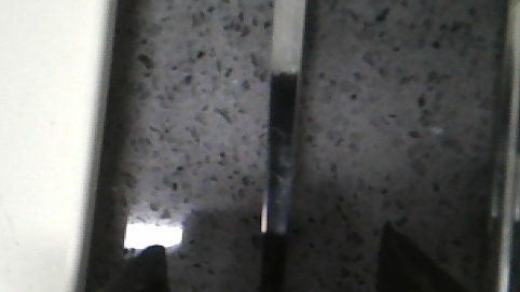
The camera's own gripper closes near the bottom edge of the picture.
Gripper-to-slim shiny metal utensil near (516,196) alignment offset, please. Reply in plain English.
Shift it 0.057 meters to the right and 0.011 meters up.
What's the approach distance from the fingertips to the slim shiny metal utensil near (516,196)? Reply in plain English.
It's 0.018 meters.
